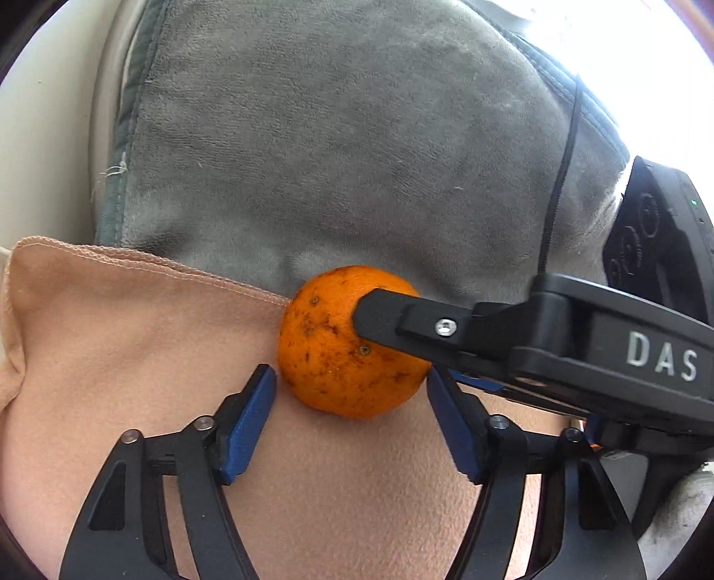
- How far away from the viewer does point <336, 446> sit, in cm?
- About 11.8 cm
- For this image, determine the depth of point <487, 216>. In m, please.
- About 0.140 m
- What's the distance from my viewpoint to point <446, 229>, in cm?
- About 15.0 cm
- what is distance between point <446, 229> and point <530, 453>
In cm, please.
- About 12.4 cm
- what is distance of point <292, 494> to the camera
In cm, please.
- About 9.3 cm
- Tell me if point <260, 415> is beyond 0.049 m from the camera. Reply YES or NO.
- YES
